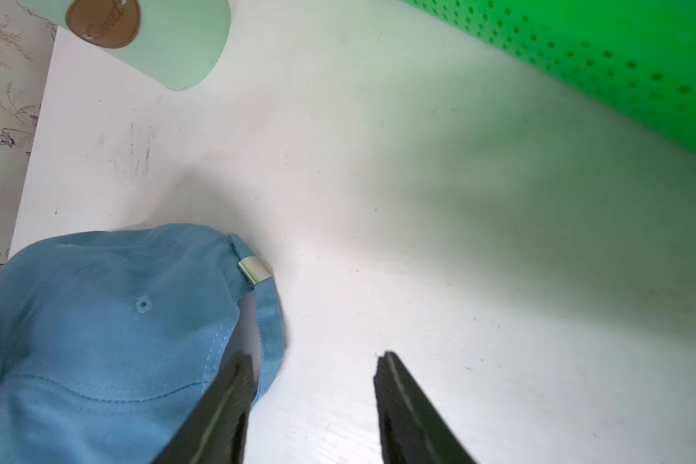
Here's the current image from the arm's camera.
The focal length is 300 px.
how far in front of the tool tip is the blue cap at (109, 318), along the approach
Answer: 1.5 in.
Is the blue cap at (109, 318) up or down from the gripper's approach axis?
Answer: Down.
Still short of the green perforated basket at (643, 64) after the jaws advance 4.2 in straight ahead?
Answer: No.
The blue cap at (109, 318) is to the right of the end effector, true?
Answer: No.
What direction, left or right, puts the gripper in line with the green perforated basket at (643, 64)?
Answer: Right.
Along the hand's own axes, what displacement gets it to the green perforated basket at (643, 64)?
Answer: Right: 4.5 in, up: 3.2 in and forward: 1.9 in.
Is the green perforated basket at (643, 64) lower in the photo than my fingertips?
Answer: No.
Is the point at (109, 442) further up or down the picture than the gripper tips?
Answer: Down.
